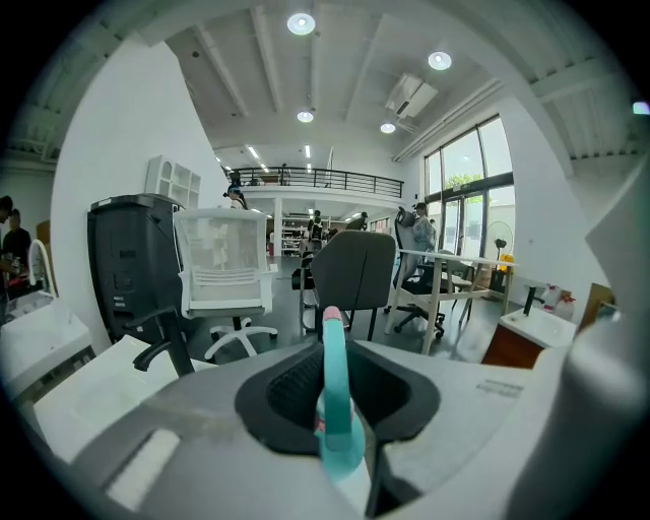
Of the two, the spot at (284, 182) and the spot at (212, 255), the farther is the spot at (284, 182).
In the real scene, the spot at (384, 166) and the spot at (254, 134) are separated by 5.1m, point to point.
Relative to the camera, the spot at (384, 166) sits at a depth of 5.1m.
The estimated depth of the spot at (403, 237) from the camera is 1.3m.
From the look of it, the spot at (254, 134) is 4.5m from the camera.
Measured from the camera, the spot at (371, 168) is 5.2m away.
